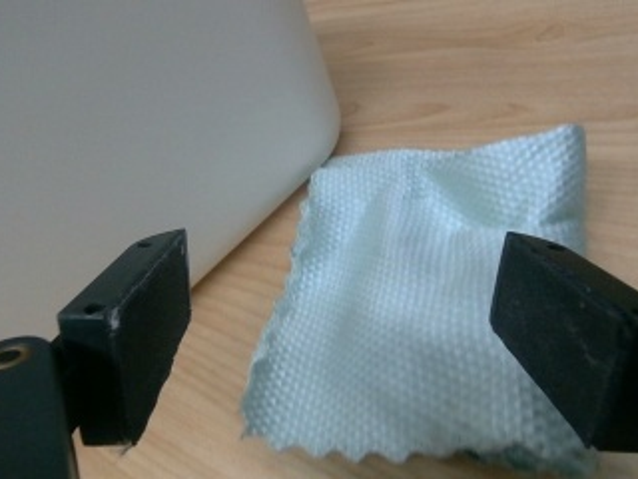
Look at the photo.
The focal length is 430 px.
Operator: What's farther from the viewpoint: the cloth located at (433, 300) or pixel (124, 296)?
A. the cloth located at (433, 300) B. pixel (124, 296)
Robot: A
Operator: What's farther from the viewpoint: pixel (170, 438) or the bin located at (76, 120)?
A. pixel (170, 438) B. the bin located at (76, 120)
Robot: A
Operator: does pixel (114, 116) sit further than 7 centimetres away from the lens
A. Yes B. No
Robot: A
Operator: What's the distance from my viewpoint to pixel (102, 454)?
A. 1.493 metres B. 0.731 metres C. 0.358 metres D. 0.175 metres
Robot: D
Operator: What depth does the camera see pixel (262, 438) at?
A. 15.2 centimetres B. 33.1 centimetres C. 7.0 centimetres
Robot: A
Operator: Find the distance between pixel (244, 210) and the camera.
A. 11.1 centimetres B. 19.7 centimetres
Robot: B
